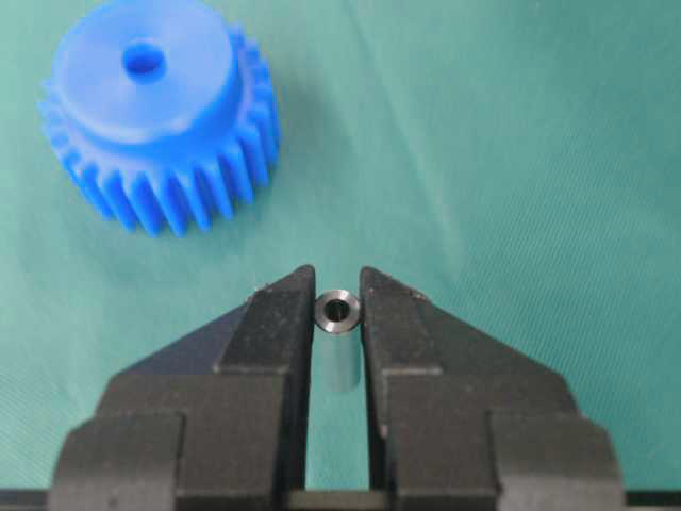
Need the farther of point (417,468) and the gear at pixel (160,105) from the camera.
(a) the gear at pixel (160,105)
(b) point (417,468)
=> (a) the gear at pixel (160,105)
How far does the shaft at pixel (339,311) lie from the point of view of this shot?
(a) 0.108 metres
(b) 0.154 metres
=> (b) 0.154 metres
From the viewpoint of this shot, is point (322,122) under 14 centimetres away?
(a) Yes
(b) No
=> (b) No
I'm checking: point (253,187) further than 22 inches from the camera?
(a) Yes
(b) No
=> (b) No
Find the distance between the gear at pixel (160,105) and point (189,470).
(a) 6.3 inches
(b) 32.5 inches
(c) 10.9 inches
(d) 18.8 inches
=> (a) 6.3 inches
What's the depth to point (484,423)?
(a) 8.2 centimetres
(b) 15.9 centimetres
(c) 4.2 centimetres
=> (a) 8.2 centimetres
